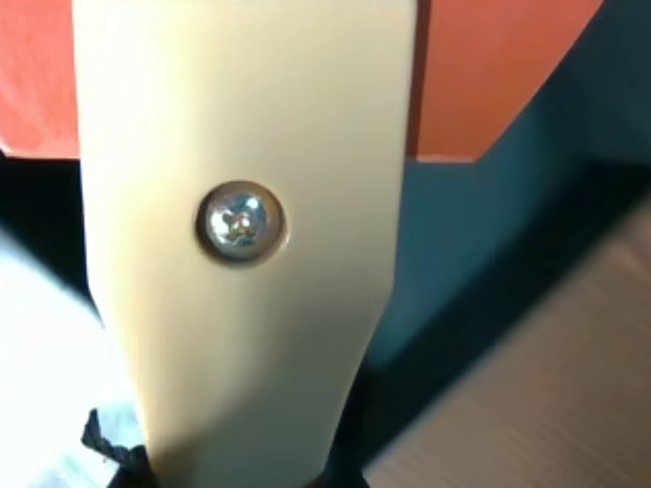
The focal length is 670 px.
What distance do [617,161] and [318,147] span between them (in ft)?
0.884

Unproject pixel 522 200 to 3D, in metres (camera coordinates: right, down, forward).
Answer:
(0.089, -0.020, 0.324)

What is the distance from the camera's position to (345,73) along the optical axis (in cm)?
6.5

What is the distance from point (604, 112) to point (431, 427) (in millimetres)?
174

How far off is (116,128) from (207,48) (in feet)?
0.038

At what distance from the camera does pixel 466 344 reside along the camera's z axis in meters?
0.293

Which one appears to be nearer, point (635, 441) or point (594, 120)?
point (594, 120)

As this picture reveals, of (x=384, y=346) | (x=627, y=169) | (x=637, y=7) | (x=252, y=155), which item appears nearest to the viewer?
(x=252, y=155)

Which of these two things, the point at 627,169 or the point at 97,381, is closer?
the point at 627,169

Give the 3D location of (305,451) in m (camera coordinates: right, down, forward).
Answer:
(-0.002, 0.024, 0.078)

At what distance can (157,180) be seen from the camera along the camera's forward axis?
0.215ft

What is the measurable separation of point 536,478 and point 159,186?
335 mm

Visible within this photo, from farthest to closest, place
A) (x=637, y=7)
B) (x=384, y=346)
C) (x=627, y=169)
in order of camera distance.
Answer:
(x=384, y=346) → (x=627, y=169) → (x=637, y=7)

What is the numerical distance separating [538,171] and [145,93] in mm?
284

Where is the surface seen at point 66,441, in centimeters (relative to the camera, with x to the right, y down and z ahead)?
(-13.9, 10.7, 34.3)

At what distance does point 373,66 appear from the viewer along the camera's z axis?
0.213 feet

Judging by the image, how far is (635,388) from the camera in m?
0.345

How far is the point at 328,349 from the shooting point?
0.243ft

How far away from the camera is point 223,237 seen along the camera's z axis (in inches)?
2.74

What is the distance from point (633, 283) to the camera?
335 mm

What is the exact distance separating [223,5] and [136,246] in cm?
2.5

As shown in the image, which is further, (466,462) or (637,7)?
(466,462)

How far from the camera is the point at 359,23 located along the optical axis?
0.209 feet
